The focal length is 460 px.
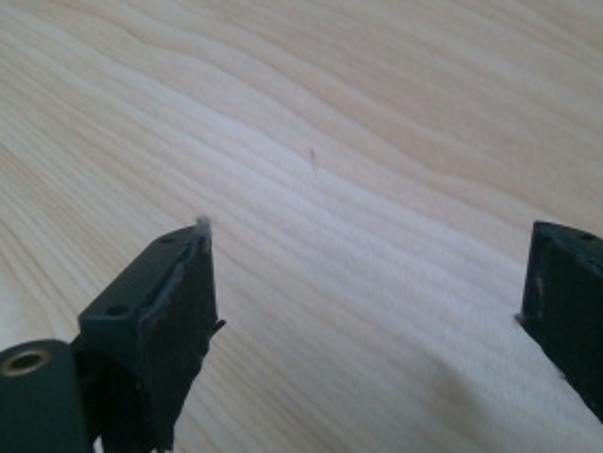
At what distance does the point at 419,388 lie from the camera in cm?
12.3

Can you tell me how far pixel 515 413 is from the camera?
4.67 inches

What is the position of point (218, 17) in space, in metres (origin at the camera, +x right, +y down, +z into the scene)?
(-0.037, -0.096, 0.211)

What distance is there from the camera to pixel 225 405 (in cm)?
12.3

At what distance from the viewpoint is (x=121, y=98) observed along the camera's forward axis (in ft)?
0.608

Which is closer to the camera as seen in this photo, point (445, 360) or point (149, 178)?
point (445, 360)

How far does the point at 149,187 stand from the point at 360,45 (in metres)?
0.108

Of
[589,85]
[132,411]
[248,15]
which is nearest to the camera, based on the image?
[132,411]

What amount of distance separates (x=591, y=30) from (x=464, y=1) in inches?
2.33

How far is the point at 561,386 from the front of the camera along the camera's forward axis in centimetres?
12.1

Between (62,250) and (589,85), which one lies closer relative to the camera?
(62,250)

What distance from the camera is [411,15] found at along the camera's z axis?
208 millimetres

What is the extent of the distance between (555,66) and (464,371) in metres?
0.140

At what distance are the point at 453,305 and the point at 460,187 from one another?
0.044m

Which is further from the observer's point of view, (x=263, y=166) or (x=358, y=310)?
(x=263, y=166)

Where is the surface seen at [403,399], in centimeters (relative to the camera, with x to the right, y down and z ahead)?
(2.7, 4.6, 12.2)

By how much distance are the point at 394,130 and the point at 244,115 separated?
58 millimetres

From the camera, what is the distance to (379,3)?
0.214 m

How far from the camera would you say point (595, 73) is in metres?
0.185

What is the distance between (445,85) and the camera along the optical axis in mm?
183

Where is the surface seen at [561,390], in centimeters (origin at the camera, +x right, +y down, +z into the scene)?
(7.1, 4.4, 12.1)

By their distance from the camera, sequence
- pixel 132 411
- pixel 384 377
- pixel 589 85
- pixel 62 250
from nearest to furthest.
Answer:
pixel 132 411 < pixel 384 377 < pixel 62 250 < pixel 589 85

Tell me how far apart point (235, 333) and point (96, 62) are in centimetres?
13.6
